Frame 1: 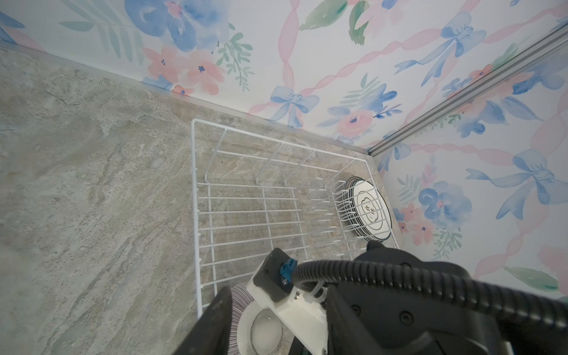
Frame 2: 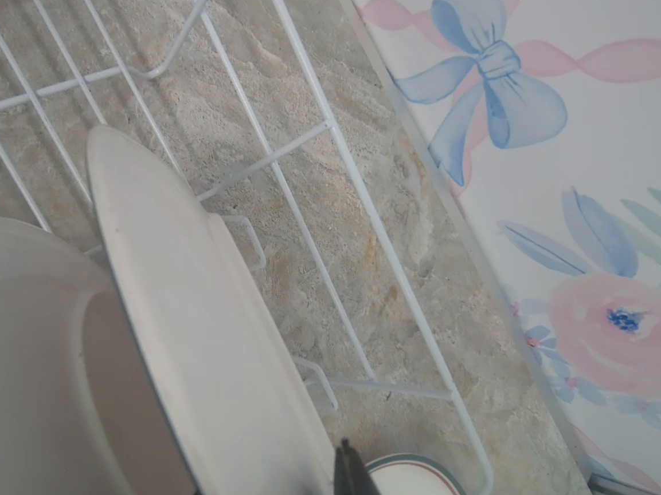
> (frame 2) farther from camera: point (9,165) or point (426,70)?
Point (426,70).
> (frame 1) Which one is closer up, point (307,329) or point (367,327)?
Point (367,327).
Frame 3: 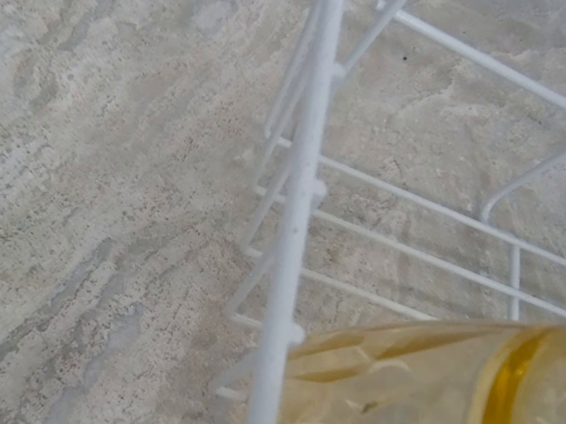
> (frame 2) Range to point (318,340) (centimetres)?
29.6 centimeters.
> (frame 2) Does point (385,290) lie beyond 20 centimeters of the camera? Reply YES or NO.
YES.
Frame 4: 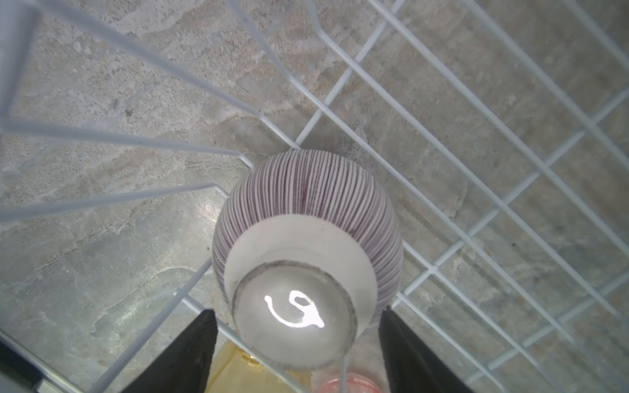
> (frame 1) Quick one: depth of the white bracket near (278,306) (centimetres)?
17.3 centimeters.
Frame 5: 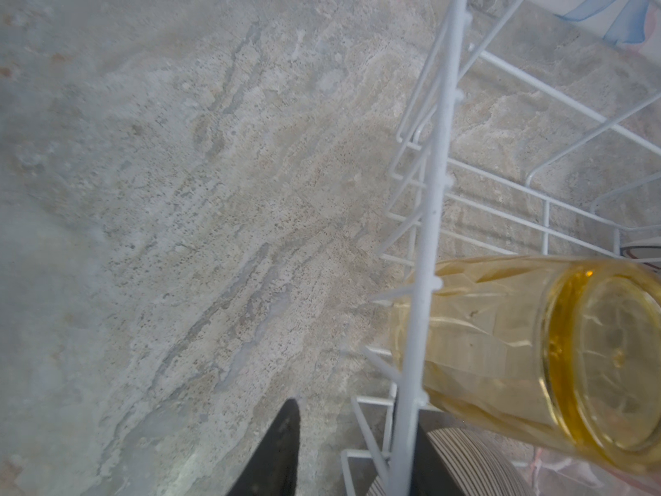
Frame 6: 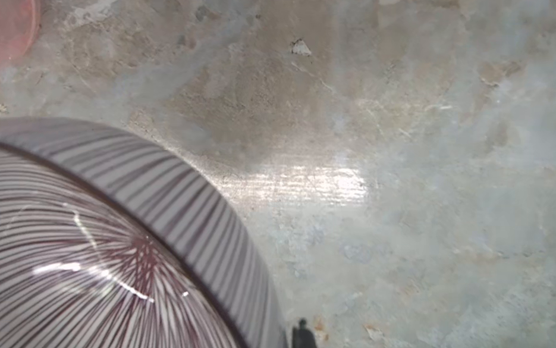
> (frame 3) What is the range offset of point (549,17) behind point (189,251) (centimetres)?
18.1 centimeters.
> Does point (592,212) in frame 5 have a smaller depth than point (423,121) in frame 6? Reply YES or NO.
NO.
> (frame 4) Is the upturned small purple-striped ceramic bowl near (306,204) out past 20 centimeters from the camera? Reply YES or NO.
NO.
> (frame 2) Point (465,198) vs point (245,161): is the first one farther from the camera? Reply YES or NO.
YES.
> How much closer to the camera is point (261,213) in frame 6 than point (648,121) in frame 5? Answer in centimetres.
8.8 centimeters.
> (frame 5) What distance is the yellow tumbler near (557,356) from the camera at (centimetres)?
7.7 centimeters.
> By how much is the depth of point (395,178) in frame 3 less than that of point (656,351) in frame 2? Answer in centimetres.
11.9 centimeters.
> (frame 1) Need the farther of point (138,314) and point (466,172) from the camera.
Point (466,172).
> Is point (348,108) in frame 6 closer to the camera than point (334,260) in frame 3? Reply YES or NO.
YES.
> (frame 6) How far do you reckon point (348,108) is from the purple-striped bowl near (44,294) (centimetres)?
13.7 centimeters.
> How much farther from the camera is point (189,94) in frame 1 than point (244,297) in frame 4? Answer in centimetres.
36.4 centimeters.
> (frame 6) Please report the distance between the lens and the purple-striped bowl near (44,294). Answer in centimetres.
13.2 centimeters.
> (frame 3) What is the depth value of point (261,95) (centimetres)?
24.7 centimeters.
